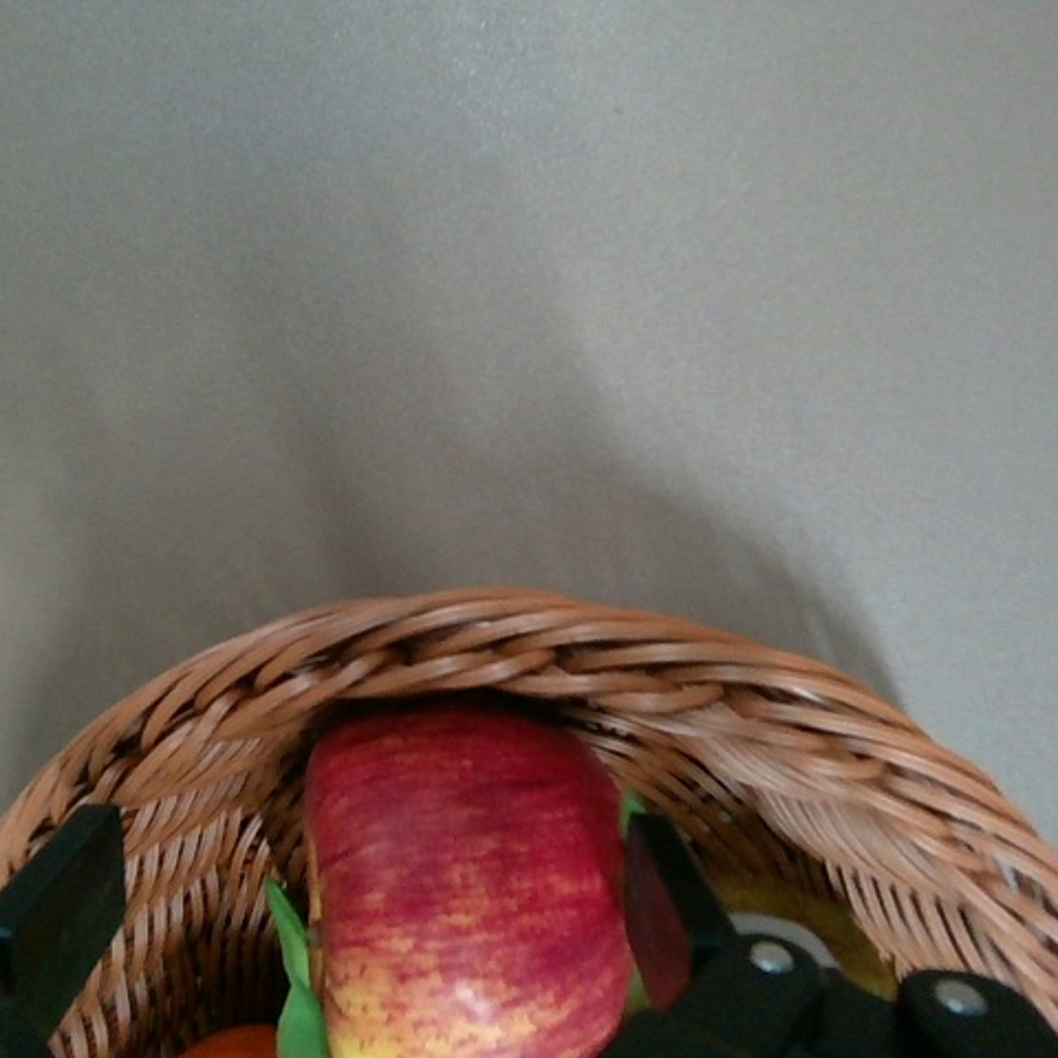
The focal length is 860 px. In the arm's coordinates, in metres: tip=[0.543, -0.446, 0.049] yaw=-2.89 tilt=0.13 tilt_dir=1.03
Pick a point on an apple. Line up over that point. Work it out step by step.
Apple: pixel (463, 880)
Going straight down, the gripper lands at: (376, 861)
Gap right in the image: about 0.019 m
Gap up in the image: about 0.013 m (measured in the arm's xy plane; from this camera angle, the point appears below the landing spot)
Image right, in the arm's axes = (cos(yaw), sin(yaw)) = (cos(-2.89), sin(-2.89)) = (-0.969, -0.249)
Image up, in the arm's axes = (-sin(yaw), cos(yaw)) = (0.249, -0.969)
Move = gap right * image right + gap up * image up = 0.019 * (-0.969, -0.249) + 0.013 * (0.249, -0.969) = (-0.015, -0.017) m
New position = tip + move = (0.543, -0.446) + (-0.015, -0.017) = (0.528, -0.463) m
Distance to move = sqrt((-0.015)^2 + (-0.017)^2) = 0.023 m
Lined up to begin with (within 0.02 m)? 0.023 >= 0.02, so no
